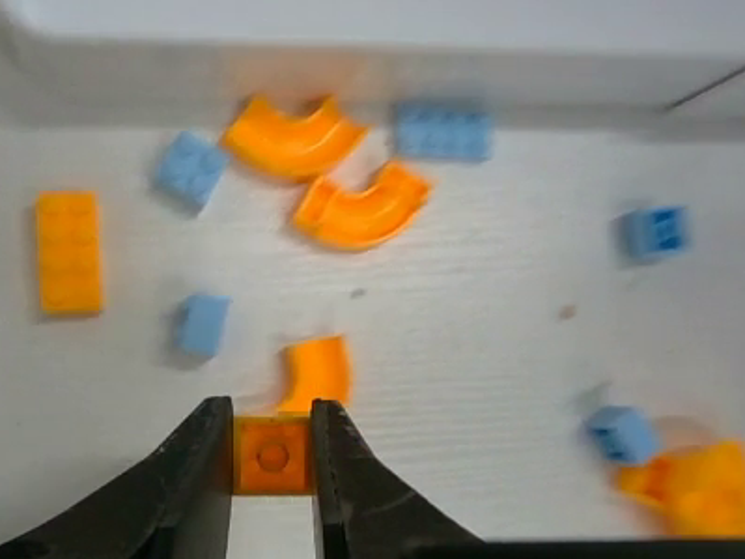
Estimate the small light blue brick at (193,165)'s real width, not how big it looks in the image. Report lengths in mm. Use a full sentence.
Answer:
The width of the small light blue brick at (193,165) is 16 mm.
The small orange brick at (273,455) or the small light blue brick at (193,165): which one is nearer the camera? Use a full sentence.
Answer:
In this photo, of the small orange brick at (273,455) and the small light blue brick at (193,165), the one closer to the camera is the small orange brick.
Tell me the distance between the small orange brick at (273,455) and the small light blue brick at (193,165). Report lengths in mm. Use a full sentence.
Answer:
The segment joining the small orange brick at (273,455) and the small light blue brick at (193,165) has a length of 99 mm.
